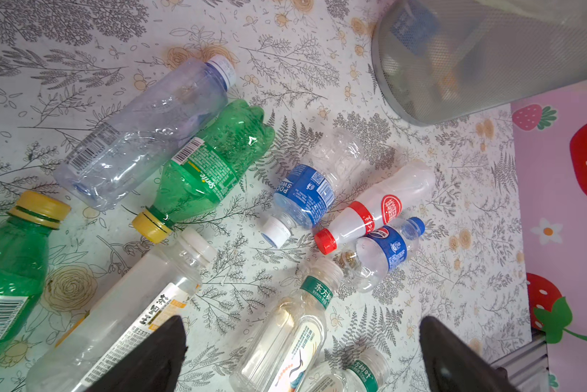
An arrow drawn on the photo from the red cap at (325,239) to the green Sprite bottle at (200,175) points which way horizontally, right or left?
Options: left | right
left
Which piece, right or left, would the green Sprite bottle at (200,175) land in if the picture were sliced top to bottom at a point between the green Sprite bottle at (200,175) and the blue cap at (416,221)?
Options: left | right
left
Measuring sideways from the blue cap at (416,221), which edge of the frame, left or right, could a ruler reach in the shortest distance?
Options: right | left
right
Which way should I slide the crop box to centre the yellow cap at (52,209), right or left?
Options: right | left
left
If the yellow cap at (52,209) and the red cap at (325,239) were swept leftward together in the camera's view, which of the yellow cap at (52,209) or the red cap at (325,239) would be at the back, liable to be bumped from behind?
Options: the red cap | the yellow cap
the red cap
